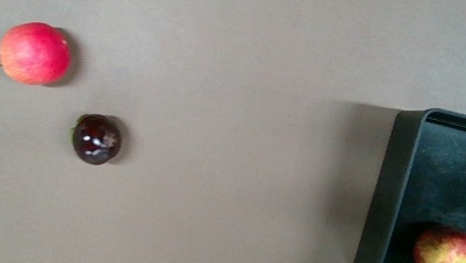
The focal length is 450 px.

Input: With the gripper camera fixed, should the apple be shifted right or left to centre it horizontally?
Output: left
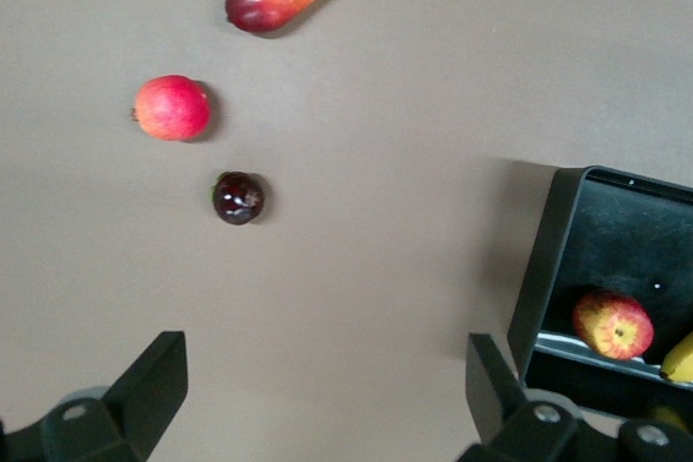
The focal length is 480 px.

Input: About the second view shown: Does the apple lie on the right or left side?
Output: right
